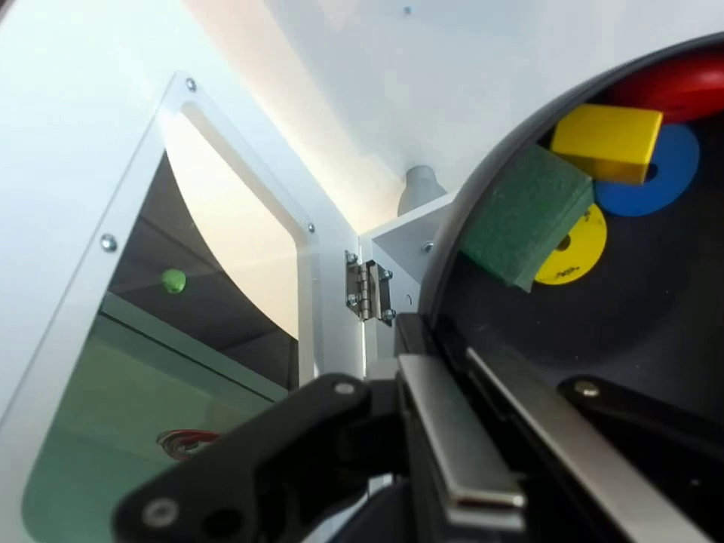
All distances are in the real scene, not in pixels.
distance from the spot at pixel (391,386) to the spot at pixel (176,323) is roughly 168 cm
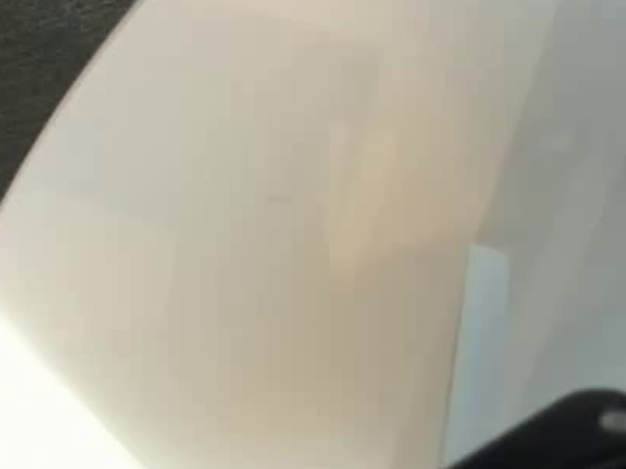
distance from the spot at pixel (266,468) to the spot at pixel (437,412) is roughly 6 cm
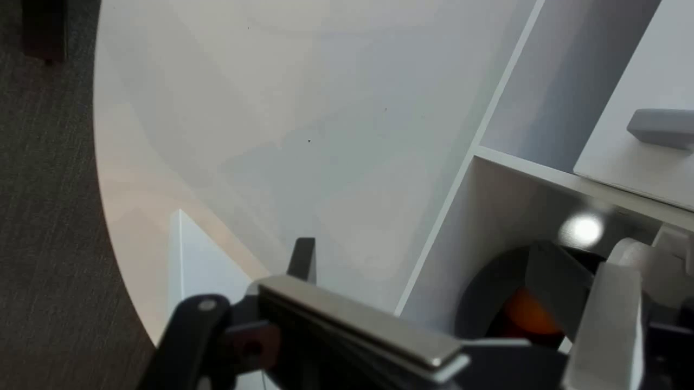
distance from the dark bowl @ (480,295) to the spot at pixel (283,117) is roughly 23 cm
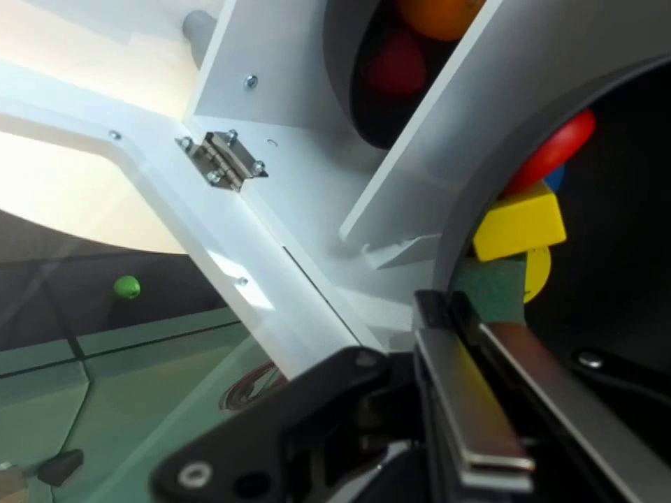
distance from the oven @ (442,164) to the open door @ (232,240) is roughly 11 cm
